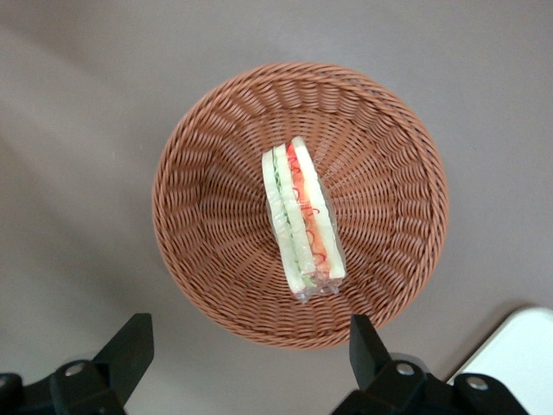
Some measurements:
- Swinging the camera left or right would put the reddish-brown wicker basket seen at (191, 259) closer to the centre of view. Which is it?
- left
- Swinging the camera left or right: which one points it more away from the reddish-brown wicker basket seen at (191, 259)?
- right
